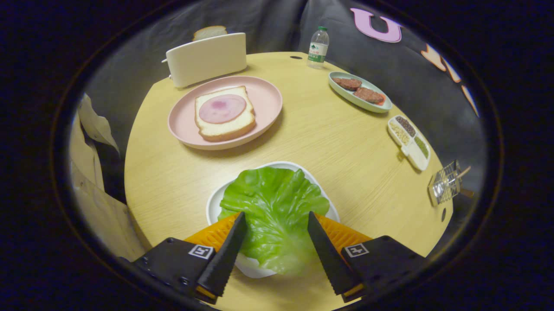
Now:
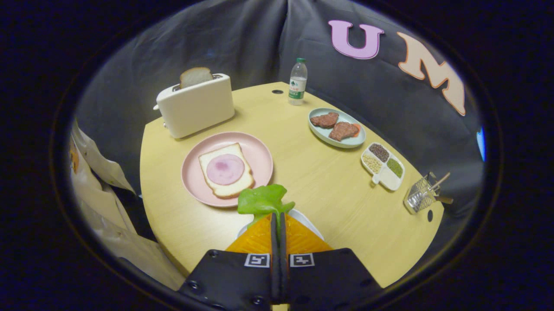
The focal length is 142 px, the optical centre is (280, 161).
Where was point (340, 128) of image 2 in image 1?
[364, 92]
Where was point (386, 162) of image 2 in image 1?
[413, 137]
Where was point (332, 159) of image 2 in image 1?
[354, 118]
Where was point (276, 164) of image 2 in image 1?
[287, 110]
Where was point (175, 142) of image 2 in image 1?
[177, 92]
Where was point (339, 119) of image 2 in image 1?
[362, 85]
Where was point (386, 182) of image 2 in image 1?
[414, 157]
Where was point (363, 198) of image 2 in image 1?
[389, 168]
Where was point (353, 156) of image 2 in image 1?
[378, 121]
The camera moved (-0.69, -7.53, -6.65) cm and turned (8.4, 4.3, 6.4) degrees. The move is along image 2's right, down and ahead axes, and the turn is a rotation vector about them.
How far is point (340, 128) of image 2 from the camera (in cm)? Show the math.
In image 1: (364, 92)
Lens distortion: too large to triangulate
Depth ≈ 40.9 cm
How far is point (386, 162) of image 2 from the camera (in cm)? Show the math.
In image 1: (413, 137)
Lens distortion: too large to triangulate
Depth ≈ 33.3 cm
